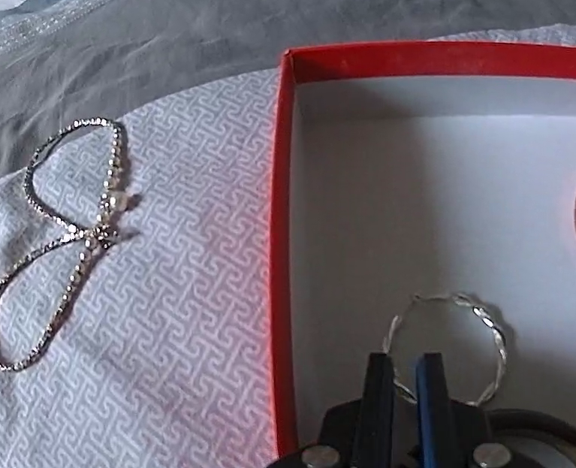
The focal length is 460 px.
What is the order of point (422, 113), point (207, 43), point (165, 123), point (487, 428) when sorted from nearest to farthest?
point (487, 428) → point (422, 113) → point (165, 123) → point (207, 43)

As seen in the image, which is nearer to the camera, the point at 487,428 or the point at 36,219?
the point at 487,428

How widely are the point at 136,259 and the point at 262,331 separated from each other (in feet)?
0.19

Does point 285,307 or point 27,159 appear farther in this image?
point 27,159

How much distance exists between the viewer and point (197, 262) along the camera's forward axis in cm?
16.1

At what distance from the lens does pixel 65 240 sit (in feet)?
0.59

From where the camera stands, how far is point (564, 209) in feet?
0.50

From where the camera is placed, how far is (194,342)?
0.15m

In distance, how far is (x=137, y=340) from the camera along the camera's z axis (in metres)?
0.15

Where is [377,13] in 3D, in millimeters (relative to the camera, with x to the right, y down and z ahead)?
(43, -121, 228)

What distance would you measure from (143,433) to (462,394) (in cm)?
10.0

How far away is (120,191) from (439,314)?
13.6cm

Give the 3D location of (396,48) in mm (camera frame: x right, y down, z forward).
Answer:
(37, -68, 155)

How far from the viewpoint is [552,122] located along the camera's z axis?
6.79 inches

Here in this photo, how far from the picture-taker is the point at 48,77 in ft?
0.83

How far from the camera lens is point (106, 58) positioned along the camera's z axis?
0.815ft

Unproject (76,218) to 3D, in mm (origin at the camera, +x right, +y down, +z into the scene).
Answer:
(-92, -7, 185)

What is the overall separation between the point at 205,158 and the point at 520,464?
0.16m

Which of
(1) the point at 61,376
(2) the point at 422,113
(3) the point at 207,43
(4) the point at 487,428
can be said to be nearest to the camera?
(4) the point at 487,428

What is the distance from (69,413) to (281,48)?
0.19 meters

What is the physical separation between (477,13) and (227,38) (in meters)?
0.14

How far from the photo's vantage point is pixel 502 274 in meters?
0.14

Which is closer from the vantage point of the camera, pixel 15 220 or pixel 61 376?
pixel 61 376
